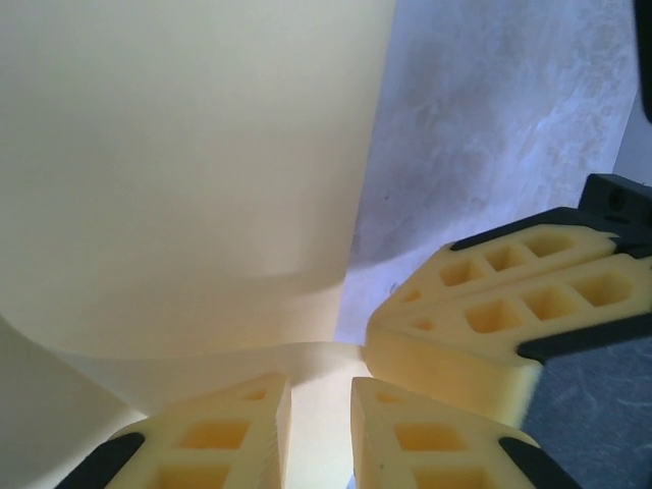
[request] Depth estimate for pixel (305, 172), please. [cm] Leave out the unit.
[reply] 11.0
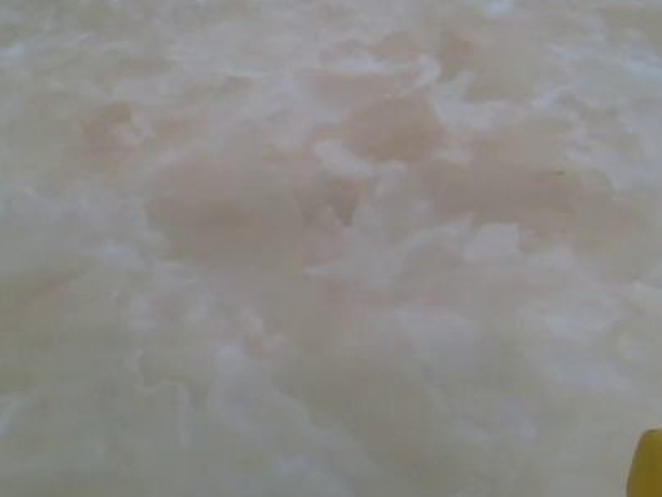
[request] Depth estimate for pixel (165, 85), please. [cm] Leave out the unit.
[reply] 25.9
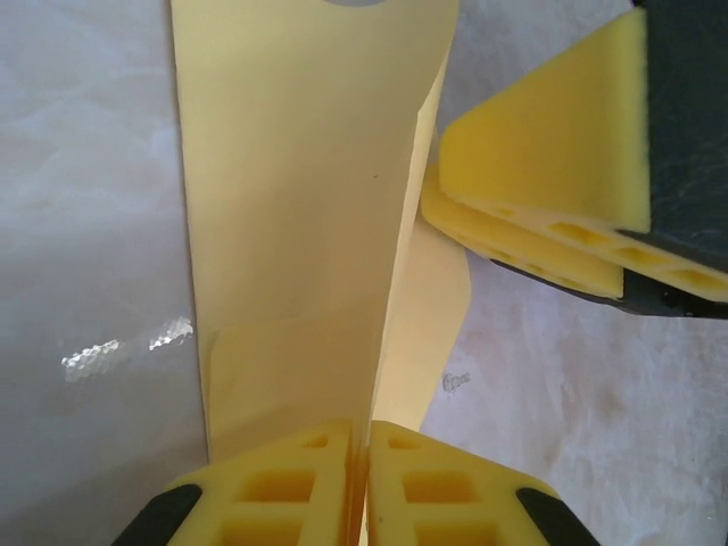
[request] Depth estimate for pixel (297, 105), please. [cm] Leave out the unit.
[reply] 12.5
